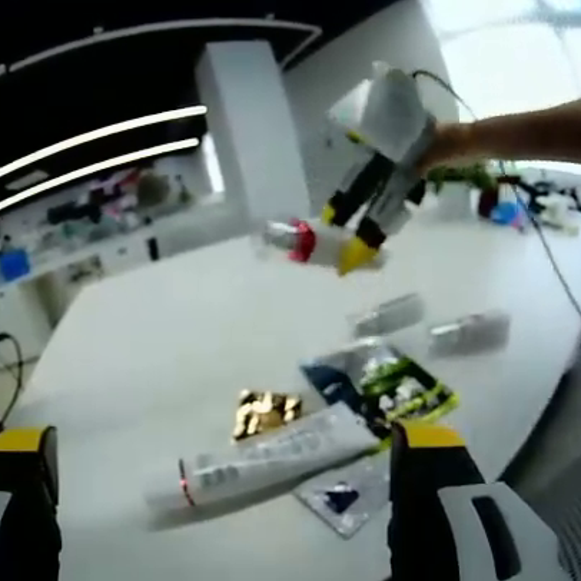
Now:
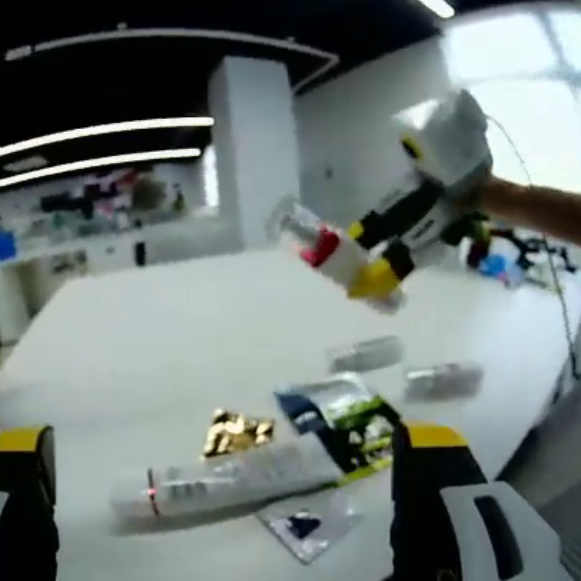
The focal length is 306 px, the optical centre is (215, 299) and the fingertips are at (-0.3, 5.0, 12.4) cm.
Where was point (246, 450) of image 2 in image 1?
[276, 428]
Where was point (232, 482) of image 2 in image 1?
[265, 463]
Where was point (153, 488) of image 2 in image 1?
[185, 479]
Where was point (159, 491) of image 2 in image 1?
[191, 481]
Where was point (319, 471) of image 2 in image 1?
[352, 441]
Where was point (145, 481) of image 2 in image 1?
[176, 472]
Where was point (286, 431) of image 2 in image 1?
[315, 403]
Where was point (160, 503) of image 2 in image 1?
[194, 492]
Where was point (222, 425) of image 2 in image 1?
[250, 406]
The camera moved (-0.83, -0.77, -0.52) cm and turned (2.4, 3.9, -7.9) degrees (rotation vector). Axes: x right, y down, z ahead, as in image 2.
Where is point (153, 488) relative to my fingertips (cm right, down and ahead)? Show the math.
Match in image 1: (185, 479)
Lens distortion: too large to triangulate
Depth ≈ 19.3 cm
Right of the camera ≈ -4.6 cm
Down from the camera ≈ 14.1 cm
Offset = (right, down, depth) − fingertips = (-4.6, 14.1, 19.3) − (-0.3, 5.0, 12.4) = (-4.3, 9.1, 6.9) cm
Would closing now pinch that exact spot? no
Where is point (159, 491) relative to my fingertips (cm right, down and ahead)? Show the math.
Match in image 1: (191, 481)
Lens distortion: too large to triangulate
Depth ≈ 19.0 cm
Right of the camera ≈ -4.1 cm
Down from the camera ≈ 14.2 cm
Offset = (right, down, depth) − fingertips = (-4.1, 14.2, 19.0) − (-0.3, 5.0, 12.4) = (-3.8, 9.2, 6.6) cm
Would closing now pinch that exact spot? no
